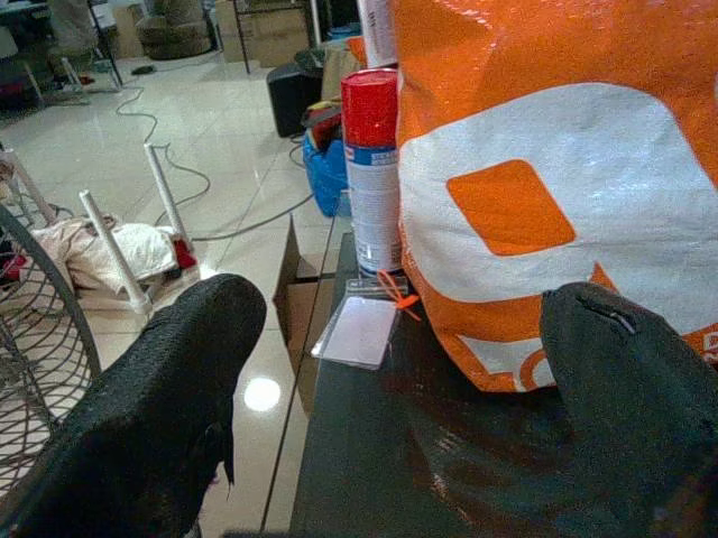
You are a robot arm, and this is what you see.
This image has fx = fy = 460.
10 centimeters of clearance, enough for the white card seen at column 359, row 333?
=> yes
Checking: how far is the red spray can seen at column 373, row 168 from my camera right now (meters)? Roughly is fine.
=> 0.38 meters
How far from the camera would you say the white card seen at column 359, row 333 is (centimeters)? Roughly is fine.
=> 40 centimeters
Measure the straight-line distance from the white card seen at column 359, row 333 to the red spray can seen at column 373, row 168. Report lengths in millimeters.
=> 141 millimeters
